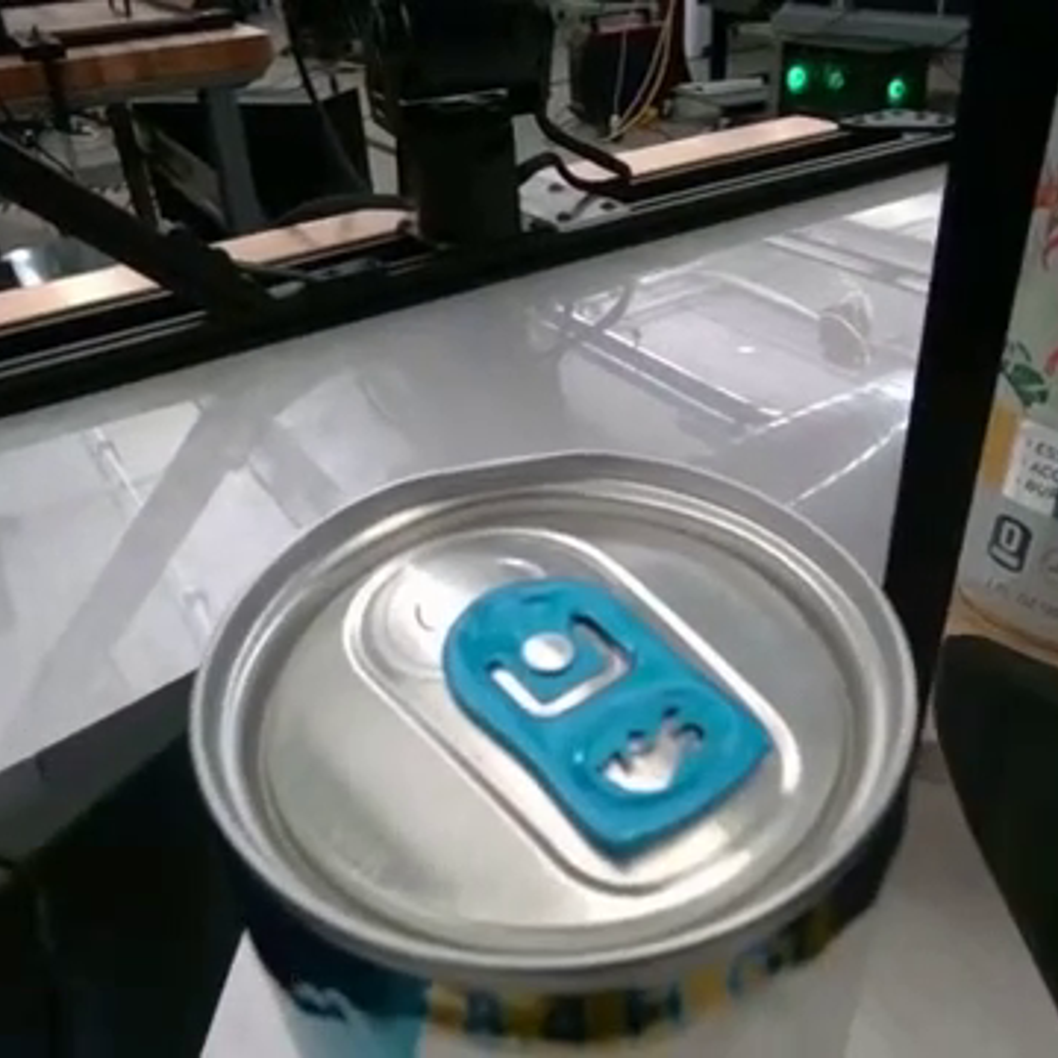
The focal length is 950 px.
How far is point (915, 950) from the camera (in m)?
0.18
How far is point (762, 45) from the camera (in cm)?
390.4
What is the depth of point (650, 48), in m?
3.95
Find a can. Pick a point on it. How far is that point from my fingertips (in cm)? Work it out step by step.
Where the fingertips would meet: pixel (628, 685), depth ~ 10.9 cm
Can: pixel (553, 695), depth ~ 6.4 cm
Ahead = object depth - fingertip depth = 6.4 - 10.9 = -4.5 cm
Right of the fingertips ~ -0.9 cm
Down from the fingertips ~ -0.7 cm
Total distance = sqrt(ahead**2 + right**2 + down**2) = sqrt((-4.5)**2 + (-0.9)**2 + (-0.7)**2) = 4.6 cm
